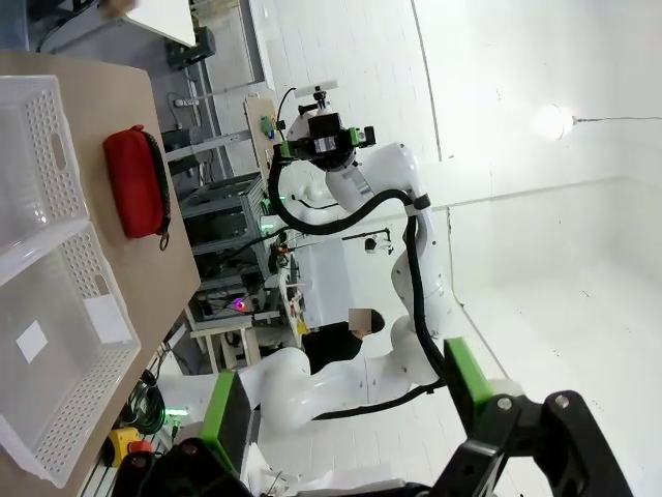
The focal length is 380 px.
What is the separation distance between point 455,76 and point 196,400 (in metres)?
4.03

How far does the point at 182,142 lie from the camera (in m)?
2.36

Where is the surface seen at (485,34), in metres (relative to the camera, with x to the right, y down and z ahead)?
(1.704, -2.436, 3.437)

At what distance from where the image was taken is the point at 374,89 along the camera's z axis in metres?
3.75

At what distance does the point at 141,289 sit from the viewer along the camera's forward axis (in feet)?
2.23

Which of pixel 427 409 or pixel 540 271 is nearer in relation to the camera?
pixel 427 409

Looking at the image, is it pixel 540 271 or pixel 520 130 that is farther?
pixel 540 271

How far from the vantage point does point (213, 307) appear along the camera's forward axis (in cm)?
285.9

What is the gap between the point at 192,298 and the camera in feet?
9.25

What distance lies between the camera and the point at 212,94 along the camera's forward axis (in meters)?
3.18

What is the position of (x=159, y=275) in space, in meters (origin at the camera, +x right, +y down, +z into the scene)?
(-0.380, 0.048, 0.768)

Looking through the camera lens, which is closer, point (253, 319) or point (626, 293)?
point (253, 319)

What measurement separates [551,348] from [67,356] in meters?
3.89

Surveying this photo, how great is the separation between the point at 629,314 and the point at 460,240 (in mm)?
2268

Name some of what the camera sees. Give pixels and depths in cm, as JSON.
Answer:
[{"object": "basket", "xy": [63, 155], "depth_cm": 41.5}, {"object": "pouch", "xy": [133, 194], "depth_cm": 62.7}]

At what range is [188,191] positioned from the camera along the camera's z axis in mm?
3013

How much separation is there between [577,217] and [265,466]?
4.77m

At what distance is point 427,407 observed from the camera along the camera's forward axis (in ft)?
10.07
